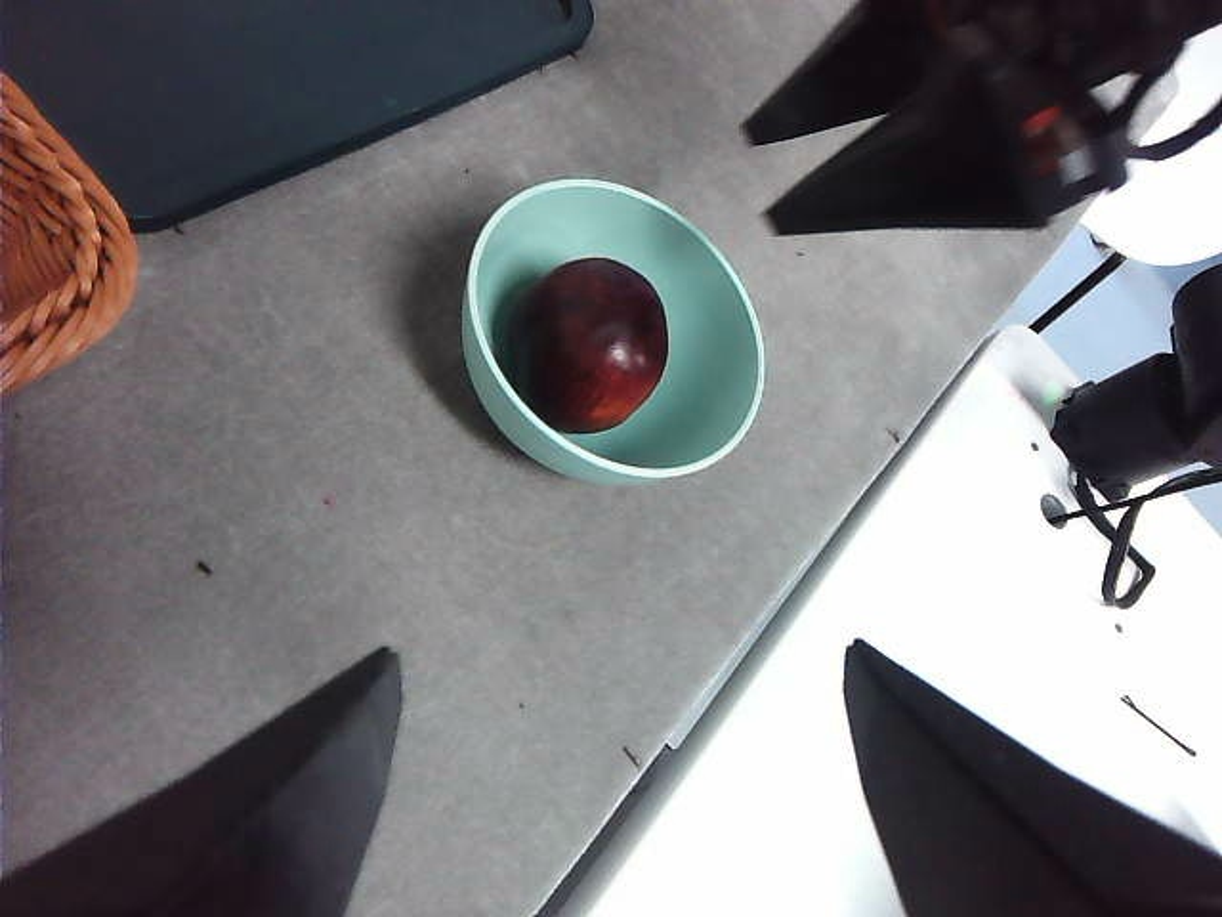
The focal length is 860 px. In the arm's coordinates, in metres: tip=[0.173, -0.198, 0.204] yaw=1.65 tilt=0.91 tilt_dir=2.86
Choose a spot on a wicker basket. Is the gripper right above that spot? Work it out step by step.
Wicker basket: pixel (65, 237)
Where the gripper would land: (388, 800)
Offset right in the image: about -0.113 m
Offset up in the image: about 0.129 m
Image right, in the arm's axes = (cos(yaw), sin(yaw)) = (cos(1.65), sin(1.65)) = (-0.079, 0.997)
Image up, in the arm's axes = (-sin(yaw), cos(yaw)) = (-0.997, -0.079)
Move = offset right * image right + offset up * image up = -0.113 * (-0.079, 0.997) + 0.129 * (-0.997, -0.079) = (-0.120, -0.123) m
New position = tip + move = (0.173, -0.198) + (-0.120, -0.123) = (0.053, -0.321) m
Length of the move = sqrt((-0.120)^2 + (-0.123)^2) = 0.172 m
Lined up (within 0.02 m)? 0.172 >= 0.02, so no
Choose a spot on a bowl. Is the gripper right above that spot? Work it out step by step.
Bowl: pixel (697, 415)
Where the gripper would land: (388, 800)
Offset right in the image: about 0.099 m
Offset up in the image: about 0.145 m
Image right, in the arm's axes = (cos(yaw), sin(yaw)) = (cos(1.65), sin(1.65)) = (-0.079, 0.997)
Image up, in the arm's axes = (-sin(yaw), cos(yaw)) = (-0.997, -0.079)
Move = offset right * image right + offset up * image up = 0.099 * (-0.079, 0.997) + 0.145 * (-0.997, -0.079) = (-0.152, 0.087) m
New position = tip + move = (0.173, -0.198) + (-0.152, 0.087) = (0.021, -0.111) m
Length of the move = sqrt((-0.152)^2 + 0.087^2) = 0.175 m
Lined up (within 0.02 m)? 0.175 >= 0.02, so no
